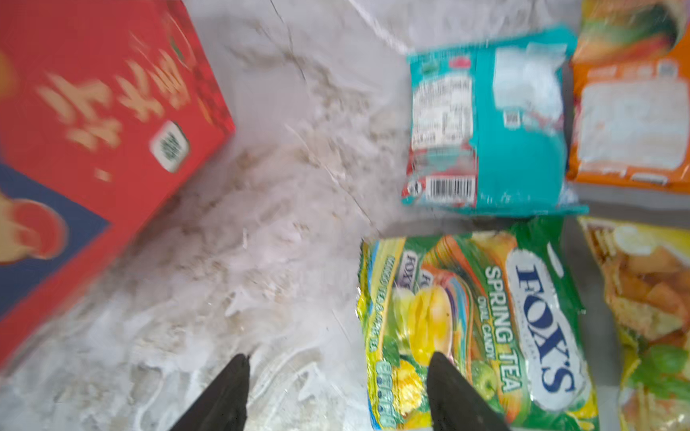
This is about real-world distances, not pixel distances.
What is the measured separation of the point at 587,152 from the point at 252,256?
0.927ft

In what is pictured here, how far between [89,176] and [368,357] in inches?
7.73

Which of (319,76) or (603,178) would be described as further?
(319,76)

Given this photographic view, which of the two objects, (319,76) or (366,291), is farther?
(319,76)

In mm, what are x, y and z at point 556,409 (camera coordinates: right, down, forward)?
(123, 105, 158)

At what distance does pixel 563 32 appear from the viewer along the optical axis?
21.6 centimetres

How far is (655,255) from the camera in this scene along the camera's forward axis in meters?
0.164

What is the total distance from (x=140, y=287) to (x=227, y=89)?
0.708 feet

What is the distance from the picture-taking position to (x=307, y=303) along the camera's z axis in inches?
9.27

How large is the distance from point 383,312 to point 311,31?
28.5 centimetres

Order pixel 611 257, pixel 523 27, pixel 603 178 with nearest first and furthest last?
pixel 611 257, pixel 603 178, pixel 523 27

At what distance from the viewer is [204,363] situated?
0.238 meters

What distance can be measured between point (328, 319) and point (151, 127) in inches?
7.38

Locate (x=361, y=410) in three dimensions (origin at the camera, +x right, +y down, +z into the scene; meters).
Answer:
(0.013, 0.144, 0.211)

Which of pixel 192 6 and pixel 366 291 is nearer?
pixel 366 291

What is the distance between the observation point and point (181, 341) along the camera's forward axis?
24.6 centimetres

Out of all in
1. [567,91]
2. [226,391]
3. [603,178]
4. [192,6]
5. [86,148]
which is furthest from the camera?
[192,6]

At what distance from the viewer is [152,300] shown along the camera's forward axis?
259 mm

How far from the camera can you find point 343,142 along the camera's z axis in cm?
26.3

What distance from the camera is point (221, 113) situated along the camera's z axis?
0.848 feet

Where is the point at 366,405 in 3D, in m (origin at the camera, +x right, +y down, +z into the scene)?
(0.017, 0.140, 0.212)

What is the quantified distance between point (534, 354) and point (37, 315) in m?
0.256

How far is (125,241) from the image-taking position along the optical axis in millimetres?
154
